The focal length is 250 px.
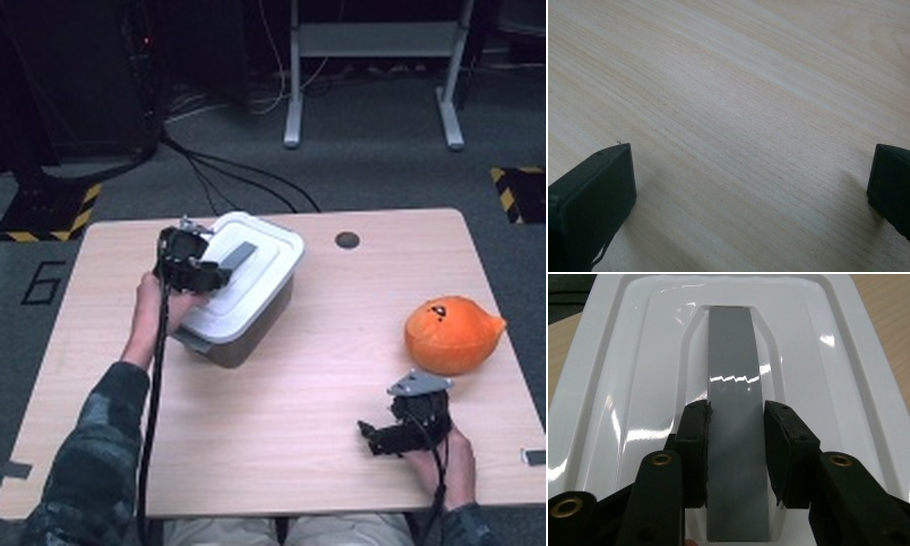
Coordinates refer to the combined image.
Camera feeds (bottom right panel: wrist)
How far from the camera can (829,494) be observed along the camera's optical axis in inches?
2.51

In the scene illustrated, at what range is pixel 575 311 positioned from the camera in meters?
1.17

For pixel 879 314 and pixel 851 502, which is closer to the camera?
pixel 851 502

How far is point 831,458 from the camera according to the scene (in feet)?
0.24

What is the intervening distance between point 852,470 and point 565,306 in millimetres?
1500

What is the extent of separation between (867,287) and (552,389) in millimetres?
447

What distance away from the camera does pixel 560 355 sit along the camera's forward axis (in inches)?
11.10

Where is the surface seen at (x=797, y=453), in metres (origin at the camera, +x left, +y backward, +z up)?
(-0.021, -0.077, -0.013)

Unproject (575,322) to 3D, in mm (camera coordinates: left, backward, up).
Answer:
(198, -305, 113)

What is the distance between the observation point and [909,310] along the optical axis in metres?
0.36

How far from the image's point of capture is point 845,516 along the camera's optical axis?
0.06 meters

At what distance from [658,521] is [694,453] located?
0.03 meters

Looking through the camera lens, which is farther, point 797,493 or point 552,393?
point 552,393

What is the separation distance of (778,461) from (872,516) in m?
0.04

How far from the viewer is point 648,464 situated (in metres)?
0.07

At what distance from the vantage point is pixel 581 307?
1.19m

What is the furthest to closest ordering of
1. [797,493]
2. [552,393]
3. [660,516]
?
[552,393] → [797,493] → [660,516]

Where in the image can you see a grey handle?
(735, 376)
